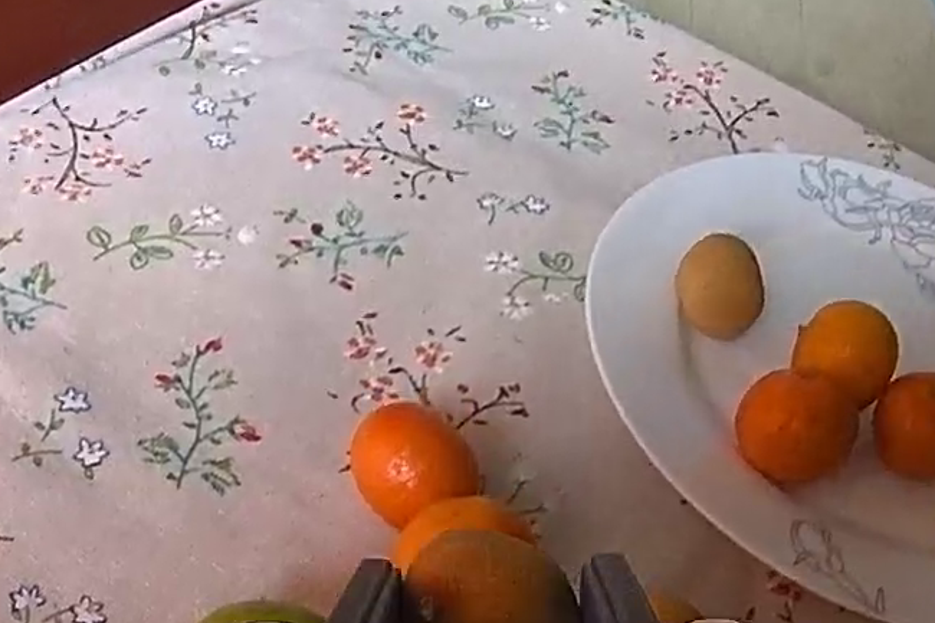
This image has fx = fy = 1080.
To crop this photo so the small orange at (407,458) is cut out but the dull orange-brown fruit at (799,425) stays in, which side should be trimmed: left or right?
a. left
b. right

a

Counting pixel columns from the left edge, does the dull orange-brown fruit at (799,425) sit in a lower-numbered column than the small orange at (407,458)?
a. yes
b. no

b

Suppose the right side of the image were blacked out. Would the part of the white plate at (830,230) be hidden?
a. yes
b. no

a

